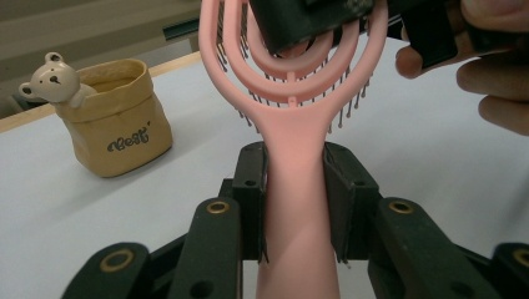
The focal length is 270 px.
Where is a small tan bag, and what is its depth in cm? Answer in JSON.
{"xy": [117, 127], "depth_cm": 21.5}
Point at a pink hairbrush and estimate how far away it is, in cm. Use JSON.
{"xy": [298, 275], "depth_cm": 7.7}
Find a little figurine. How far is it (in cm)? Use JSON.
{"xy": [55, 85], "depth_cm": 17.8}
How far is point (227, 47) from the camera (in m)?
0.098
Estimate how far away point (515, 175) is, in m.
0.205
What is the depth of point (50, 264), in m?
0.182
